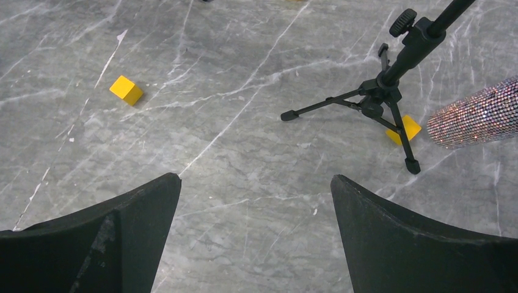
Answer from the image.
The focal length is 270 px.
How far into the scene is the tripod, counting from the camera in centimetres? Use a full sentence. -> The estimated depth of the tripod from the camera is 27 cm.
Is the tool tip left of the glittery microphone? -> Yep.
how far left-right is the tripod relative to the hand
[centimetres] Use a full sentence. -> For the fingers to line up with the tripod, the hand should shift 12 cm right.
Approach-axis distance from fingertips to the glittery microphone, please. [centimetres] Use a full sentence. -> The axial distance from the jaws to the glittery microphone is 5 cm.
